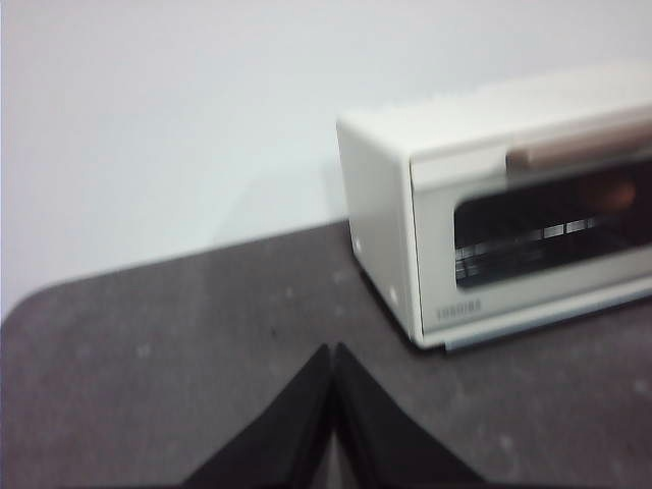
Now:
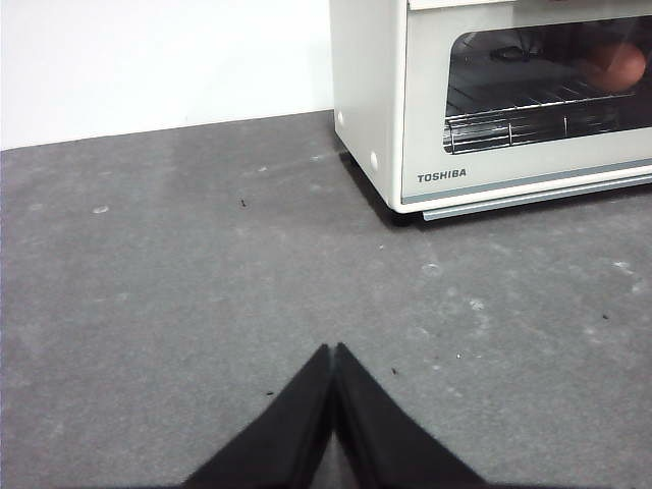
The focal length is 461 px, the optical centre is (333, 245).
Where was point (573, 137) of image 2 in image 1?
[572, 261]
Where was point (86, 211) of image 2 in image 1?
[129, 352]
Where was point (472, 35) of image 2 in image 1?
[470, 199]
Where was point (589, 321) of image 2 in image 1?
[616, 454]
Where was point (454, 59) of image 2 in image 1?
[457, 215]
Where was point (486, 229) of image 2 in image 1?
[506, 352]
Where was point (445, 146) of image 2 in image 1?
[458, 283]
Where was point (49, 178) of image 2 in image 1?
[93, 317]
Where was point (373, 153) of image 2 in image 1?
[392, 289]
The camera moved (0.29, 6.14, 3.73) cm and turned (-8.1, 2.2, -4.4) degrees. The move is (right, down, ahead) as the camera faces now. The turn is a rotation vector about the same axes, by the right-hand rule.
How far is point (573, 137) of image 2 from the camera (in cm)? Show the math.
In image 1: (572, 261)
Lens distortion: small
Without the rotation = (572, 261) rotated by (8.1, -2.2, 4.4) degrees = (551, 213)
Parallax in y = 213 - 137 = 76 px
Pixels from centre = 213 - 245 = -32 px
Depth = (focal length * move down - pixels from centre * move ahead) / parallax = (461 * 6.14 - (-32) * 3.73) / 76 = (2830.54 - (-119.36)) / 76 = 2949.9 / 76 = 38.8 cm
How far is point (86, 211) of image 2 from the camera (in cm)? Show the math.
In image 1: (129, 352)
Lens distortion: small
Without the rotation = (129, 352) rotated by (8.1, -2.2, 4.4) degrees = (107, 270)
Parallax in y = 270 - 211 = 59 px
Pixels from centre = 270 - 245 = 25 px
Depth = (focal length * move down - pixels from centre * move ahead) / parallax = (461 * 6.14 - 25 * 3.73) / 59 = (2830.54 - 93.25) / 59 = 2737.29 / 59 = 46.4 cm
